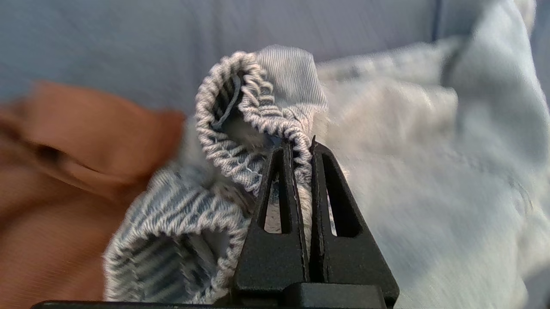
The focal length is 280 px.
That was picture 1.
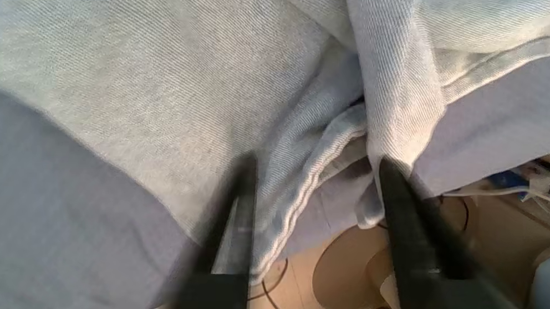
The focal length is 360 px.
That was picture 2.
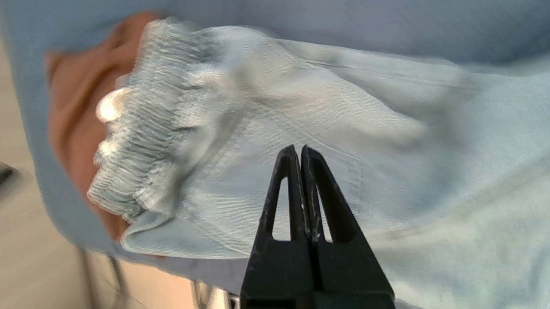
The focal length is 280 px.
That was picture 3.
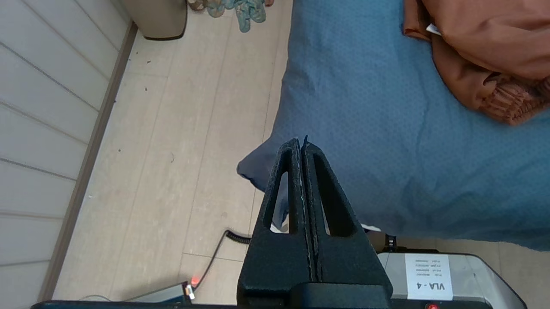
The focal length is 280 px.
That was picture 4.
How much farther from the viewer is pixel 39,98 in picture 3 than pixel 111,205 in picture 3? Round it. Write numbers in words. nine centimetres
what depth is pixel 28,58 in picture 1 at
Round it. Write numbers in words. fourteen centimetres
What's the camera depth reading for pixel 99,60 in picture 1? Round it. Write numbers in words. sixteen centimetres
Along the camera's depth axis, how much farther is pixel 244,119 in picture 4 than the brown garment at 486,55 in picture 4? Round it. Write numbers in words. seventy-two centimetres
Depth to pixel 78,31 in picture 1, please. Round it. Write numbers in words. fifteen centimetres
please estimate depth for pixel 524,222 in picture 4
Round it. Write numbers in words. thirty-nine centimetres
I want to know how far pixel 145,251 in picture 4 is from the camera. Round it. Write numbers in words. ninety-five centimetres
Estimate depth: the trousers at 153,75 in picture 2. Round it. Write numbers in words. fifteen centimetres
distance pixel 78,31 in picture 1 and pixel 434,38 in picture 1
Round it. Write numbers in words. twenty-eight centimetres
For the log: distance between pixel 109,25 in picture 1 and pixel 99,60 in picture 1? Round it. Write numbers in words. two centimetres
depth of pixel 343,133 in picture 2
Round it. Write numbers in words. seventeen centimetres
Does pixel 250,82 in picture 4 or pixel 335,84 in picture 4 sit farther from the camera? pixel 250,82 in picture 4
